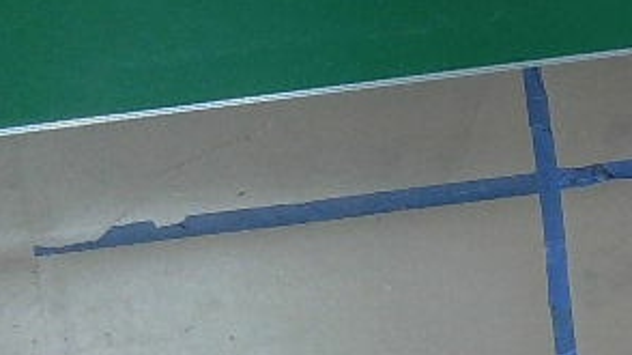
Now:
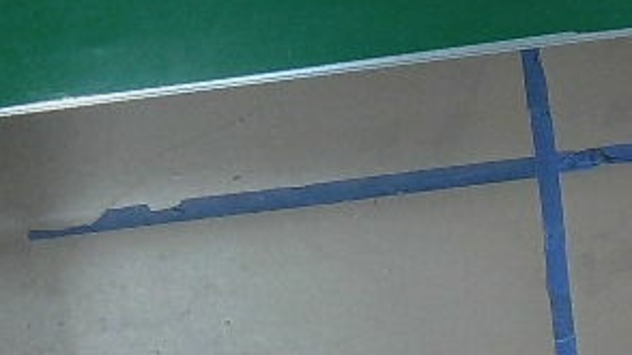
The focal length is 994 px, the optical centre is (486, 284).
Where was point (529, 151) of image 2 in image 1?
[531, 168]
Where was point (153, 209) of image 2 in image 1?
[158, 226]
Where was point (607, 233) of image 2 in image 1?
[608, 248]
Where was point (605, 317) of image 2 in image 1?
[606, 332]
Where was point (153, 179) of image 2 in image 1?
[158, 195]
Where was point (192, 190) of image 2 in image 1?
[197, 206]
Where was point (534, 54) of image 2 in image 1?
[535, 73]
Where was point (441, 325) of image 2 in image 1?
[444, 340]
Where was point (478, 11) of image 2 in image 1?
[480, 30]
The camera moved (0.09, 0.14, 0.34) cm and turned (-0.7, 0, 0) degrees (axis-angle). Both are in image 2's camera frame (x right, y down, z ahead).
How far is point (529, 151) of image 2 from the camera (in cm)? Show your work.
Match in image 1: (531, 168)
Lens distortion: small
Corrected for the turn = (531, 168) rotated by (0.7, 0, 0) degrees = (531, 156)
Shift in y = 156 - 151 = 5 px, too small to triangulate
Depth ≈ 47.2 cm
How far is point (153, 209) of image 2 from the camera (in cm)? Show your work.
Match in image 1: (158, 226)
Lens distortion: small
Corrected for the turn = (158, 226) rotated by (0.7, 0, 0) degrees = (158, 214)
Shift in x = 158 - 153 = 5 px, too small to triangulate
Depth ≈ 47.5 cm
